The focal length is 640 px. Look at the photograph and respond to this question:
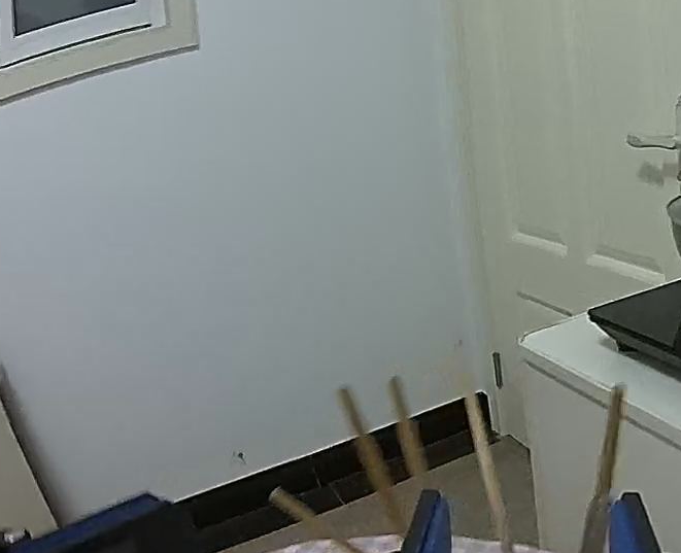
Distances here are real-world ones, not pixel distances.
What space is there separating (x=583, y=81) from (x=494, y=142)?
40.7 centimetres

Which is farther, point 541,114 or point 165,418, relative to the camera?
point 165,418

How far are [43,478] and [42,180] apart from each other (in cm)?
78.7

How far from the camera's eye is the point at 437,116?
1740mm

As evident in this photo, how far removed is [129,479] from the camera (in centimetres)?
170.2

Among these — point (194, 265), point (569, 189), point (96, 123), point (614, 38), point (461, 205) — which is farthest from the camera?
point (461, 205)

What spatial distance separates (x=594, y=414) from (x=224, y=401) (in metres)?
1.310

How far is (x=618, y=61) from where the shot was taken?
1.081 meters

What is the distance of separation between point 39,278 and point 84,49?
57.0 centimetres

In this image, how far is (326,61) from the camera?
1627 mm

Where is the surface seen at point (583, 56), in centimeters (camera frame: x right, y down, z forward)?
(46.4, -46.0, 117.5)

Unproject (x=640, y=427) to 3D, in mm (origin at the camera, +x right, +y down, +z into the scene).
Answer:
(265, 135, 513)

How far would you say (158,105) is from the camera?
1542 millimetres

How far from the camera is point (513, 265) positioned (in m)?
1.641

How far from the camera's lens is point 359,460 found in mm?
1879

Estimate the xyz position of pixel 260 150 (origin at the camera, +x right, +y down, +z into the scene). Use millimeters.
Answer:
(-218, -324, 1638)

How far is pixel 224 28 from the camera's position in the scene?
5.058 feet

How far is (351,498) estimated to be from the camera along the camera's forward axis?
1773mm

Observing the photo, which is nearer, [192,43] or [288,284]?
[192,43]

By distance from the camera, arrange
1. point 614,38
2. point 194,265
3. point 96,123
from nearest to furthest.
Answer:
point 614,38, point 96,123, point 194,265

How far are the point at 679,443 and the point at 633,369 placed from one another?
12.5 cm

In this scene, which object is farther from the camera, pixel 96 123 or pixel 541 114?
pixel 96 123

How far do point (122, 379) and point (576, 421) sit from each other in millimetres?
1332
